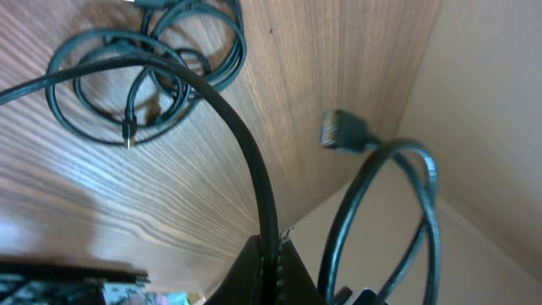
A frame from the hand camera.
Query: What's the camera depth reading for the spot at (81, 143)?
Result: 27.1 centimetres
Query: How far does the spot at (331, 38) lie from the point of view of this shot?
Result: 37.9 centimetres
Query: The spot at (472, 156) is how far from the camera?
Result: 64.8 centimetres
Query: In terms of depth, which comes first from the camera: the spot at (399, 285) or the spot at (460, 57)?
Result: the spot at (460, 57)
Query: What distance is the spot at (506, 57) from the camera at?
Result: 44.8 centimetres
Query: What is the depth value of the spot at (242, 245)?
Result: 76.0 centimetres
